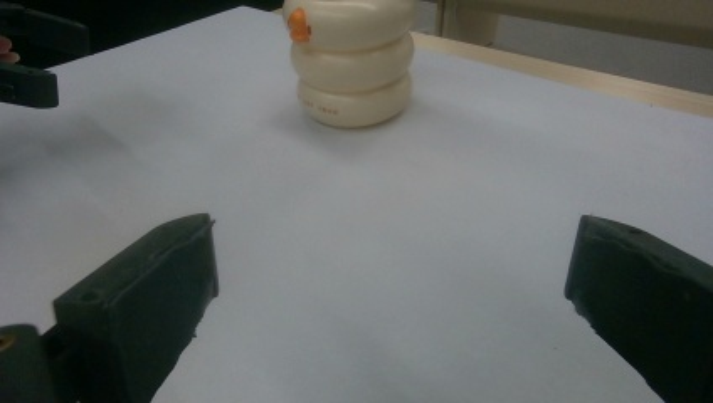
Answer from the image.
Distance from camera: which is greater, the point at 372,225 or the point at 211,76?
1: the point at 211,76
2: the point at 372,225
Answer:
1
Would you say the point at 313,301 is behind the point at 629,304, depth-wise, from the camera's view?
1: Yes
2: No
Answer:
1
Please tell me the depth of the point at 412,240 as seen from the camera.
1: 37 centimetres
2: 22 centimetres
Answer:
2
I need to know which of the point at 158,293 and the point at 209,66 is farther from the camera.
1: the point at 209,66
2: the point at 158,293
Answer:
1
